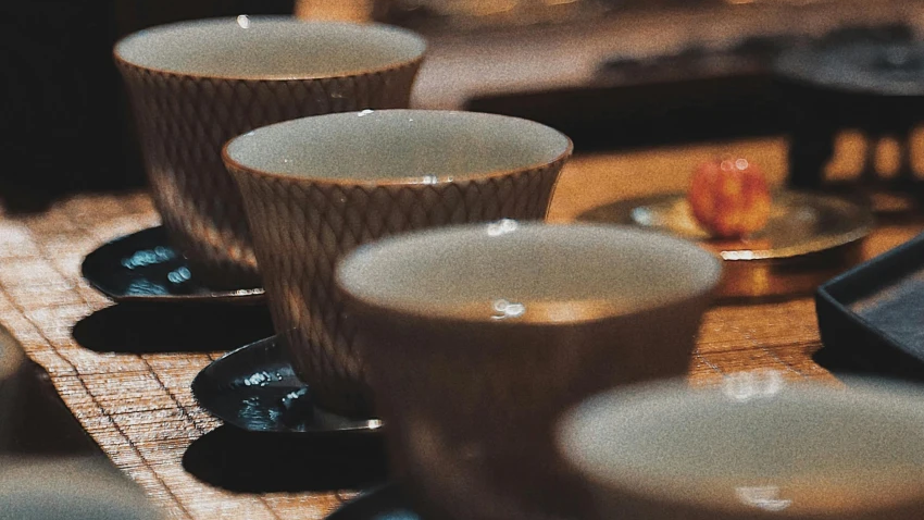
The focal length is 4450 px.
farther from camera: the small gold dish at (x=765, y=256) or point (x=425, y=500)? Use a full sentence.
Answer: Looking at the small gold dish at (x=765, y=256) and point (x=425, y=500), the one further back is the small gold dish at (x=765, y=256).
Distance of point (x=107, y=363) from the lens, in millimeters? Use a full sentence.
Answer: Point (x=107, y=363) appears at a camera distance of 1130 mm.
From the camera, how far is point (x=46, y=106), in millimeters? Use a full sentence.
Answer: Seen from the camera, point (x=46, y=106) lies at a depth of 1288 mm.
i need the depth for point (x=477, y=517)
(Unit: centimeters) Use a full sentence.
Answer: The distance between the lens and point (x=477, y=517) is 95.2 cm.
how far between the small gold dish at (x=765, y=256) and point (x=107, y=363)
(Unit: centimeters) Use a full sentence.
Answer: From the small gold dish at (x=765, y=256) to point (x=107, y=363) it is 18.2 cm.
